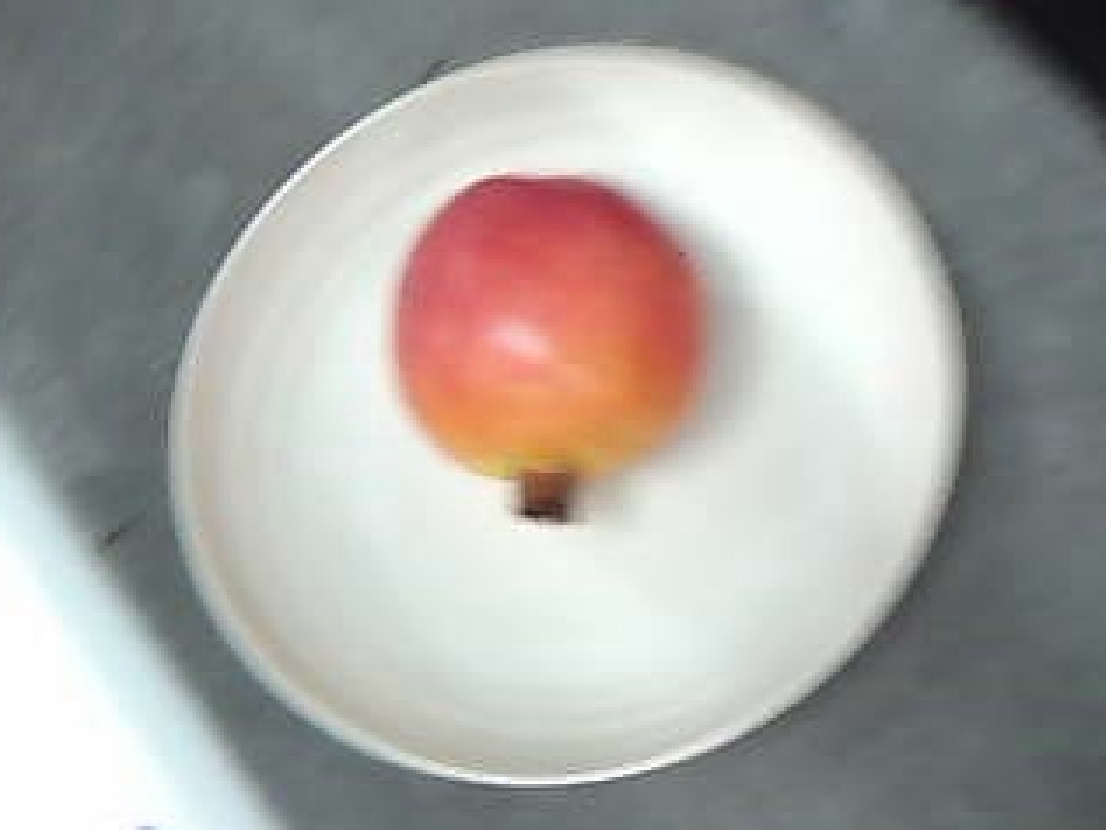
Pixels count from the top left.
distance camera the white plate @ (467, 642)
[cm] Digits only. 41.0
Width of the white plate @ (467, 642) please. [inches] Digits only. 8.0
